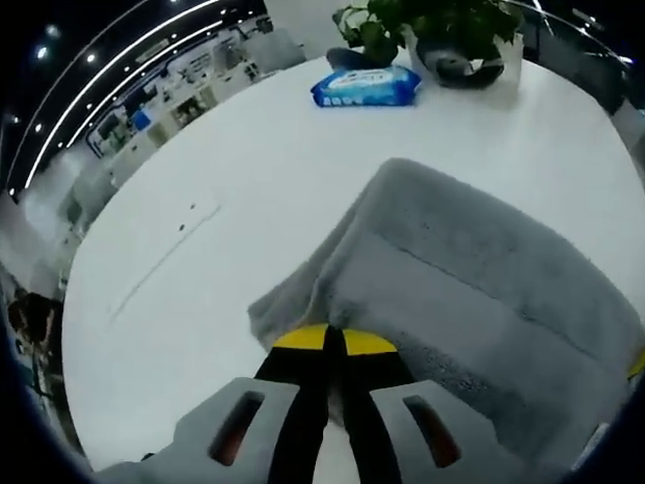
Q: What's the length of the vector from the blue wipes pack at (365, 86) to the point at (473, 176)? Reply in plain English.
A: The Euclidean distance from the blue wipes pack at (365, 86) to the point at (473, 176) measures 20.7 cm.
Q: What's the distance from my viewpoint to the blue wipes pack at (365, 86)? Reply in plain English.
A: The blue wipes pack at (365, 86) lies at roughly 26.1 cm from the camera.
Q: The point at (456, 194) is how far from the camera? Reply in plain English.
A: Looking through the camera, the point at (456, 194) is about 12.1 cm away.
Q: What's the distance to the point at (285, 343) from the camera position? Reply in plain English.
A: Relative to the camera, the point at (285, 343) sits at a depth of 9.1 cm.
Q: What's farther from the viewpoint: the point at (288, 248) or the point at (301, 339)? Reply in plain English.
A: When the point at (288, 248) and the point at (301, 339) are compared by camera distance, the farther is the point at (288, 248).
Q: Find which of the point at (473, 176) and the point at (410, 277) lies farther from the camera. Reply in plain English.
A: Of the point at (473, 176) and the point at (410, 277), the one sitting further away is the point at (473, 176).
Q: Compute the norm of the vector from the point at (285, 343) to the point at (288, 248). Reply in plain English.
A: A string stretched from the point at (285, 343) to the point at (288, 248) would measure 9.6 cm.
